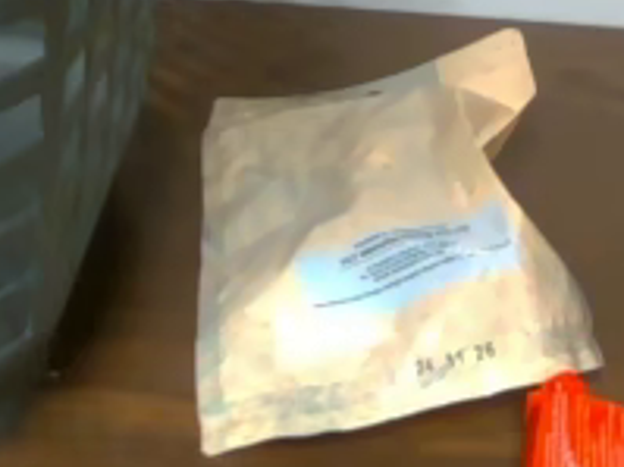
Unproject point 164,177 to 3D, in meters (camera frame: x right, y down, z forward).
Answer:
(-0.065, -0.026, 0.452)

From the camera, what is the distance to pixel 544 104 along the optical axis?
0.532 meters

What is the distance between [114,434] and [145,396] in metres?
0.018

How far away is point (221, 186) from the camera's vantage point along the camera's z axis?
43.6 centimetres

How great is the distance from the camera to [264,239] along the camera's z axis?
39.2 cm

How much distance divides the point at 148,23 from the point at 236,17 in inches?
7.61

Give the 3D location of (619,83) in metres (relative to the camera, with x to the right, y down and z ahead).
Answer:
(0.171, -0.084, 0.559)

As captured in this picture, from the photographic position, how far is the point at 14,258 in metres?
0.274

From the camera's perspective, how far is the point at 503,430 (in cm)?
34.3

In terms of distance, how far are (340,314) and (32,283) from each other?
10.7 centimetres

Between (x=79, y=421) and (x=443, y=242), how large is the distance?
0.134 meters

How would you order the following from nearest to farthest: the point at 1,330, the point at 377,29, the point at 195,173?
the point at 1,330 < the point at 195,173 < the point at 377,29

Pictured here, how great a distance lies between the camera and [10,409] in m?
0.324

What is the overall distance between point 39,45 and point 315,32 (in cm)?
35.0

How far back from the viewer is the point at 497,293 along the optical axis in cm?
33.8

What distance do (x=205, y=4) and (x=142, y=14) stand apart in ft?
0.745

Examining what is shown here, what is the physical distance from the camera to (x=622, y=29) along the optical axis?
621mm

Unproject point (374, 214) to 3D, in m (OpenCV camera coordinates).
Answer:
(0.023, -0.007, 0.372)

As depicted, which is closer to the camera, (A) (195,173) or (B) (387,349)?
(B) (387,349)

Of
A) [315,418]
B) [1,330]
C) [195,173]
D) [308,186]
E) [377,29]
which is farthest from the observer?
[377,29]

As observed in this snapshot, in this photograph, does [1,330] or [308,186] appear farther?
[308,186]

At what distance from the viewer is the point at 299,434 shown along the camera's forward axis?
0.333m
